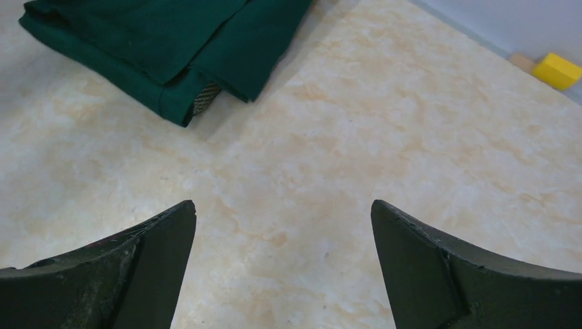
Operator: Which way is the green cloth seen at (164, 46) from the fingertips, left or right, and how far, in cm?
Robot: 15.4cm to the left
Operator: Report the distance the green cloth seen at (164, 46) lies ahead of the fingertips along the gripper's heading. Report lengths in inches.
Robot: 10.7in
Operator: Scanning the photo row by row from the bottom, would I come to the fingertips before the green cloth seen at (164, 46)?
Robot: yes
